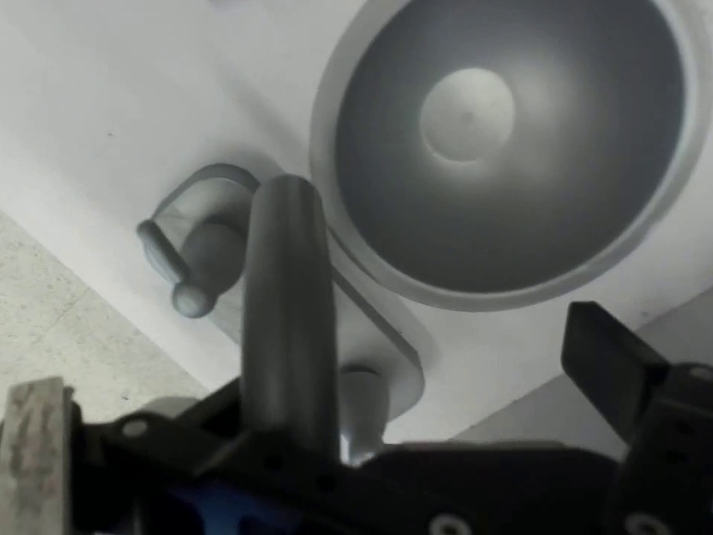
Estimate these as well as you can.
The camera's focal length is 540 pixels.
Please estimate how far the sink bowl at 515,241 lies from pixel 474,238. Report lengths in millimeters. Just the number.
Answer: 19
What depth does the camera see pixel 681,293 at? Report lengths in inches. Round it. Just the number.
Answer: 11
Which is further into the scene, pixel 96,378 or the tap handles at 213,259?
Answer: pixel 96,378
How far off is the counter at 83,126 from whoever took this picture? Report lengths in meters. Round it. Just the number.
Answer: 0.24
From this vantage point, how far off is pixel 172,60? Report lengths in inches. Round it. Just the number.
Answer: 9
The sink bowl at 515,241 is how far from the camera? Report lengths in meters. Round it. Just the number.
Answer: 0.26
